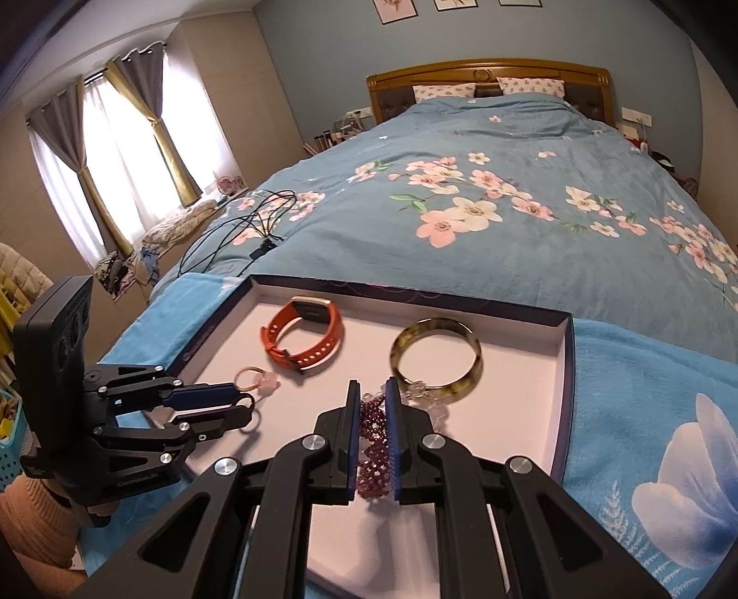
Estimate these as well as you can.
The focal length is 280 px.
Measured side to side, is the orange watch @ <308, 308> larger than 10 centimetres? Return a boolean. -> False
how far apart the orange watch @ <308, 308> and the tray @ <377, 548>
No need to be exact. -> Approximately 18 centimetres
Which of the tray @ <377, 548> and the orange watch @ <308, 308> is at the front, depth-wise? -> The tray
